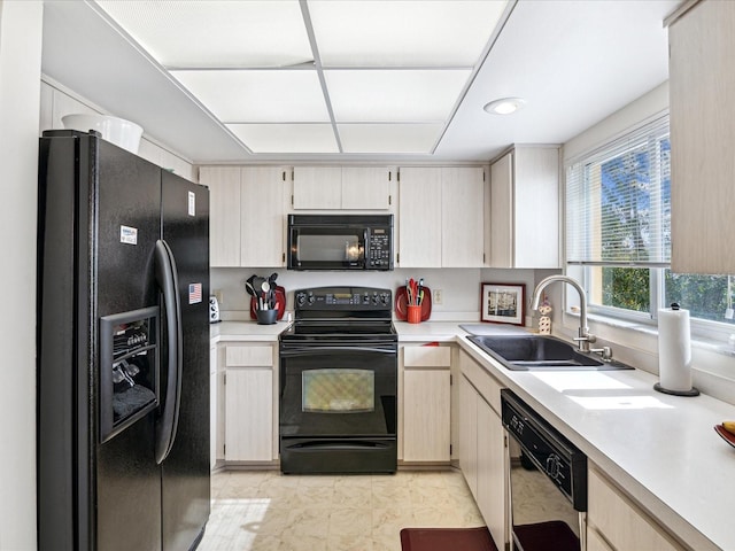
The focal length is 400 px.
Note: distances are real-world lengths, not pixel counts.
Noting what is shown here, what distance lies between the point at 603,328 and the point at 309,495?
187 centimetres

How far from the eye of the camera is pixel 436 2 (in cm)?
120

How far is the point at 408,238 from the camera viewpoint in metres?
2.93

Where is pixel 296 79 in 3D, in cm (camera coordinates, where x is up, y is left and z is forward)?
(82, 29, 167)

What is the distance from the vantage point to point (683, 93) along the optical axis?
115cm

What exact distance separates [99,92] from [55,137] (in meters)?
0.89

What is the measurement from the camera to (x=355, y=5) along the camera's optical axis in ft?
3.93

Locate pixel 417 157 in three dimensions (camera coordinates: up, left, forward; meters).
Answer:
(0.84, -0.35, 2.84)

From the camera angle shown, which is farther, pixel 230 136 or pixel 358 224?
pixel 358 224

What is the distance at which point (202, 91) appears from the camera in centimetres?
179

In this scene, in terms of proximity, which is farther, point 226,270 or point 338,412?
point 226,270

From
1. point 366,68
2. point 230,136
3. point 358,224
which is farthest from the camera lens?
point 358,224

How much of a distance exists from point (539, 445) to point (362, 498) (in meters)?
1.36

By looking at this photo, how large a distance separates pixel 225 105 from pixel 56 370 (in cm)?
140

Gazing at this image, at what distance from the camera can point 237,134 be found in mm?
2404

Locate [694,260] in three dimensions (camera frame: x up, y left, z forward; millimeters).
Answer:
(43, -915, 1121)

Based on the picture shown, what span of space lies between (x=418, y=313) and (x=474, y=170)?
1.14m

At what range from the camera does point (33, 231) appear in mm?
1053

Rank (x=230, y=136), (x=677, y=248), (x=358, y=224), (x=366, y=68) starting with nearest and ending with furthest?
(x=677, y=248), (x=366, y=68), (x=230, y=136), (x=358, y=224)

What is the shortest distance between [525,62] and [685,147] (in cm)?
64

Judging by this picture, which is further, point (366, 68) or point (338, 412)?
point (338, 412)

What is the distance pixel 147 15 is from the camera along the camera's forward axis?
1.25 meters

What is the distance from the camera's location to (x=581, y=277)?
2.44 metres
